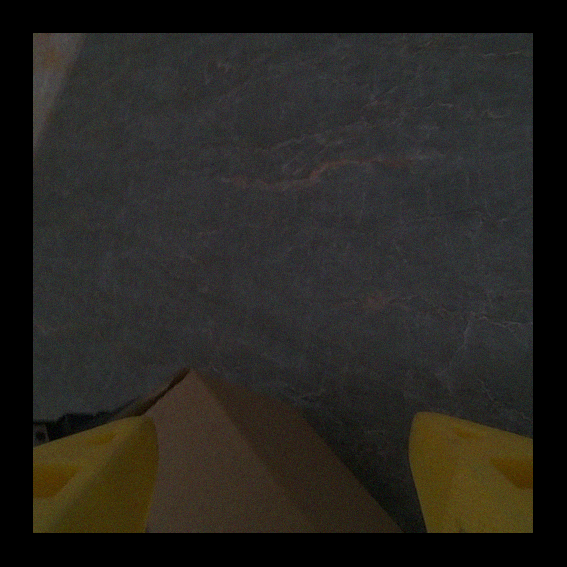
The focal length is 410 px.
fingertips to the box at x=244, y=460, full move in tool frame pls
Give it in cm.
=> left by 1.1 centimeters, then down by 3.1 centimeters, then forward by 1.9 centimeters
